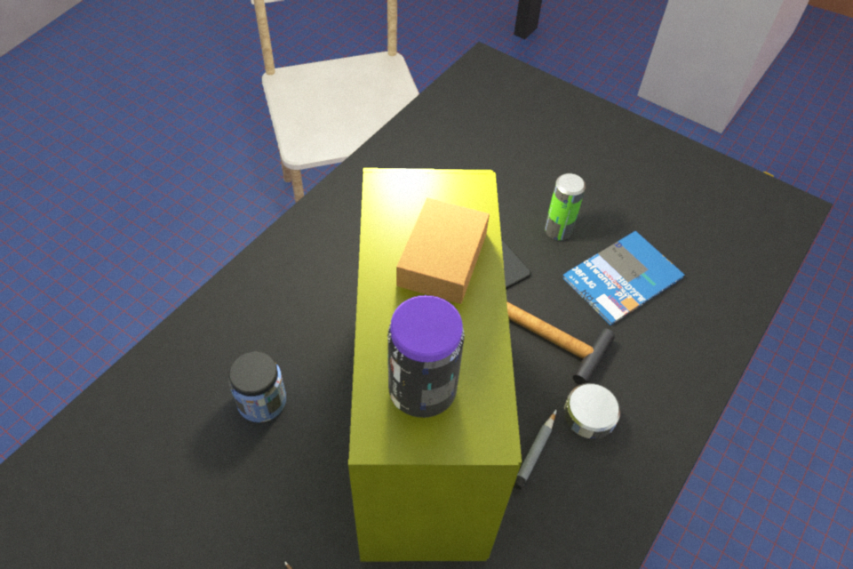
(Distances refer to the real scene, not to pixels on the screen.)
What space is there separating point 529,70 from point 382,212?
0.888 metres

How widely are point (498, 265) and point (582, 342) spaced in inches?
15.15

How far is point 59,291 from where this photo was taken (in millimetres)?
2324

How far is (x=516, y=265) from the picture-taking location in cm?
138.8

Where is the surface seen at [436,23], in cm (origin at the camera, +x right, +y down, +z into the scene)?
(4.4, -111.2, 320.1)

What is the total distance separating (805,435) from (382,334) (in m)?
1.709

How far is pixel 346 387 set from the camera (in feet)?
4.058

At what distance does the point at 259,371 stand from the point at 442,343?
1.627 ft

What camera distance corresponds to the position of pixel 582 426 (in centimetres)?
117.4

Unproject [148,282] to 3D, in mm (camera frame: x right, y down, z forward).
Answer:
(-871, -7, 2356)

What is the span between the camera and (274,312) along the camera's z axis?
51.91 inches

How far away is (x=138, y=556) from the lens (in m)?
1.067

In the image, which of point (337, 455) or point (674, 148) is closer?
point (337, 455)

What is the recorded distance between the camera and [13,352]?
86.28 inches

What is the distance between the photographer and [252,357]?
1150mm

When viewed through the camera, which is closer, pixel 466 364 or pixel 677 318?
pixel 466 364

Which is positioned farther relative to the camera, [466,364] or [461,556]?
[461,556]
